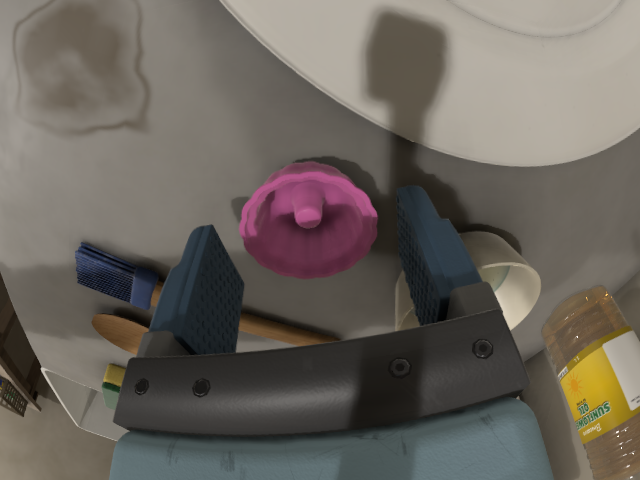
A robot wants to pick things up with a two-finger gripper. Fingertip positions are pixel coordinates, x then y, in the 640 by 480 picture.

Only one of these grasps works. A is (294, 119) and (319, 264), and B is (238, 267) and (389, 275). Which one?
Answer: A

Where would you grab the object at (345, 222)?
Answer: [[225, 207], [390, 202]]

